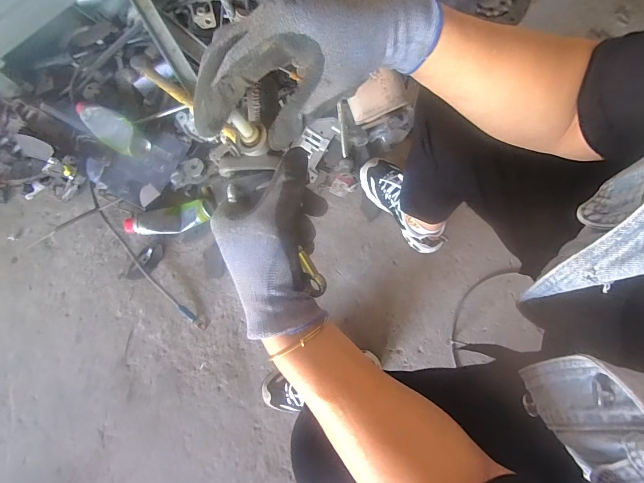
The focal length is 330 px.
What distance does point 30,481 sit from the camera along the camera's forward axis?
702 mm

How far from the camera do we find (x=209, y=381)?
758 millimetres

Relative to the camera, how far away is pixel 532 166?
35.1cm

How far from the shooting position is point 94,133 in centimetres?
77.0

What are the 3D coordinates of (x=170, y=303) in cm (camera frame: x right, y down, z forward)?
(-36.0, 14.7, 78.4)

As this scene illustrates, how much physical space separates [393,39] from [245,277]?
196 mm

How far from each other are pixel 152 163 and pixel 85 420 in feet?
1.94

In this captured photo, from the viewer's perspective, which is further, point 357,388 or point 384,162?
point 384,162

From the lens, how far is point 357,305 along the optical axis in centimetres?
80.5

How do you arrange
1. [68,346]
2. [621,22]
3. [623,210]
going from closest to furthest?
[623,210], [68,346], [621,22]

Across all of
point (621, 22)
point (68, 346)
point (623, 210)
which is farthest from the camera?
point (621, 22)

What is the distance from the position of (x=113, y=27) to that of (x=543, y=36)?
3.112 ft

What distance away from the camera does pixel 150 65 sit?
0.77m

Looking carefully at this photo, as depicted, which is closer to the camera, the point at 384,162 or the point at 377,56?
the point at 377,56

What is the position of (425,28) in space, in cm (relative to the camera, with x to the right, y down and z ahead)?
(7.2, -14.9, 23.2)

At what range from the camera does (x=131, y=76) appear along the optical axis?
0.77 m

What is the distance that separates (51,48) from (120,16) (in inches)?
7.39

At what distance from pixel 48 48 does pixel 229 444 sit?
1.06 metres

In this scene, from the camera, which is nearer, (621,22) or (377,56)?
(377,56)

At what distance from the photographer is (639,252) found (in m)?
0.18

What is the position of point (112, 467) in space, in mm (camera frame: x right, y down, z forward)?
(-452, 489, 715)

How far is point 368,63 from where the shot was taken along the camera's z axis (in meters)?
0.23

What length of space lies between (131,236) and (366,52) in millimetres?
784
